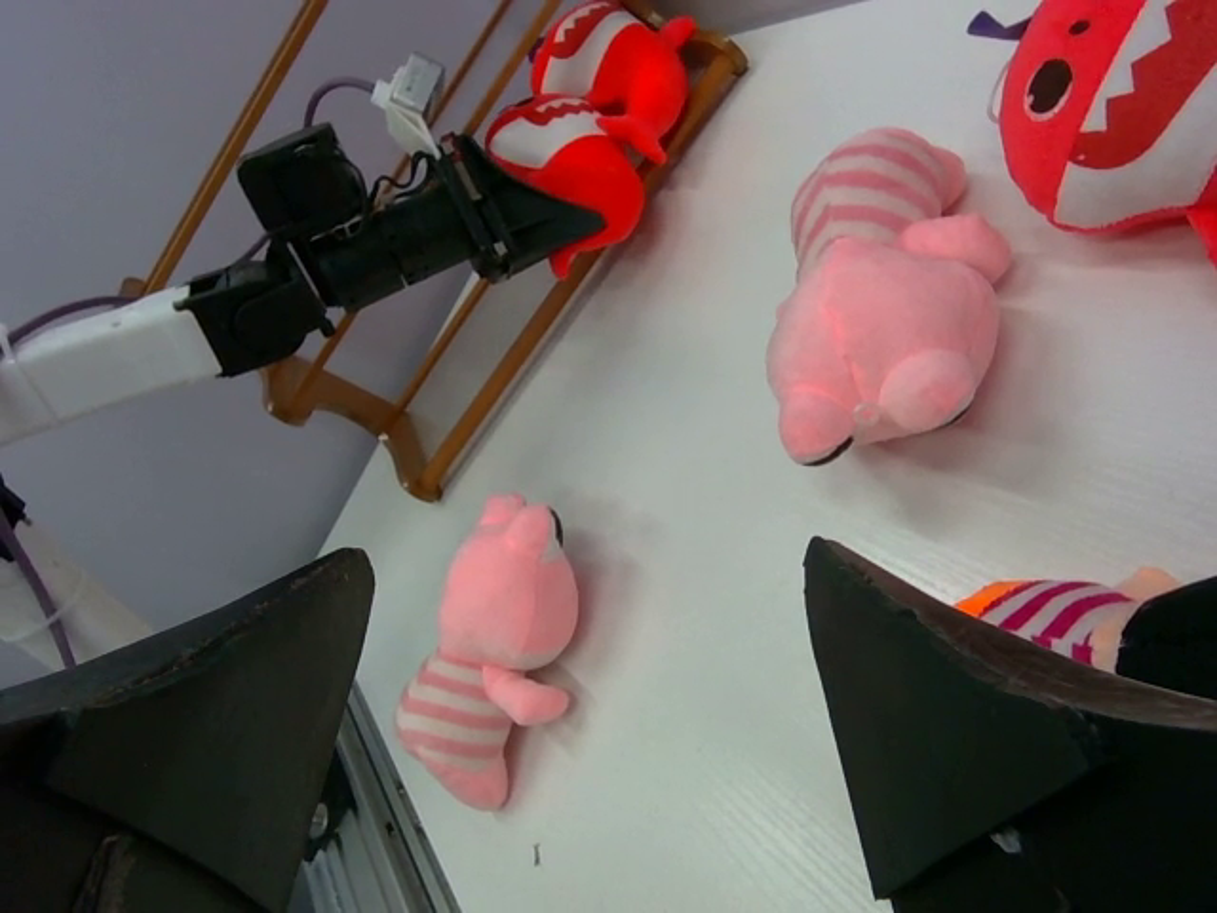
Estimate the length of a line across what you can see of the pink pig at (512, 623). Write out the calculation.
Actual size ≈ 18.8 cm
Edges: (450, 792), (553, 514)
Apparent size = √((553 − 450)² + (792 − 514)²) = 296 px
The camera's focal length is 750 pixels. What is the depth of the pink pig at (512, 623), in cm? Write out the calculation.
Distance from the camera = focal length × actual size / apparent size = 750 × 18.8 / 296 = 47.6 cm
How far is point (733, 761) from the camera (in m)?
0.383
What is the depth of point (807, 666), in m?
0.373
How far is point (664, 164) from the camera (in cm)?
65.5
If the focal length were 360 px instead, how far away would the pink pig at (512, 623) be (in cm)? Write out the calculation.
Distance from the camera = focal length × actual size / apparent size = 360 × 18.8 / 296 = 22.9 cm
